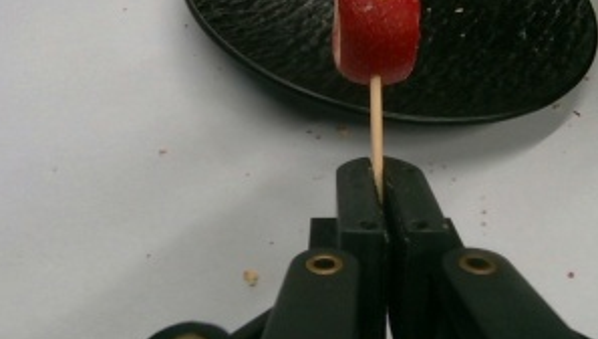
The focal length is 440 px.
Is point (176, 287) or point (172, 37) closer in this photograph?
point (176, 287)

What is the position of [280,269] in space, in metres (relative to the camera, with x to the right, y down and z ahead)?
(-0.006, 0.033, 0.146)

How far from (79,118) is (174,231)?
0.216 ft

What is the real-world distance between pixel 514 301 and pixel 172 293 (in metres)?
0.109

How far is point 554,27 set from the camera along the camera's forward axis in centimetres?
20.9

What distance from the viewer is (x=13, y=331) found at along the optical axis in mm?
131

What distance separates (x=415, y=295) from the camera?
75mm

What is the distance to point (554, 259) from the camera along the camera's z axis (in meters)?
0.153

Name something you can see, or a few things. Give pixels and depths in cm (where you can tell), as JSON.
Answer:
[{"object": "black plate", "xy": [508, 19], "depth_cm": 21.9}, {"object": "thin wooden skewer", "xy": [373, 118]}]

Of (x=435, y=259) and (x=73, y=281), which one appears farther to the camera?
(x=73, y=281)

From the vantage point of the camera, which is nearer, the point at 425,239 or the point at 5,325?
the point at 425,239

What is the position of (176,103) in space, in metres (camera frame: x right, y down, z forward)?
(-0.051, -0.027, 0.186)

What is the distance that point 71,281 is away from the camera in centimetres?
14.1

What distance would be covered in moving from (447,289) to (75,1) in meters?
0.229

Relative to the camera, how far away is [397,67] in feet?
0.288

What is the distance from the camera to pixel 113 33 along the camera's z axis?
0.210 m

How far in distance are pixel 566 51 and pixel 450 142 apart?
0.075 metres

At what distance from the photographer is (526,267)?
0.150 metres
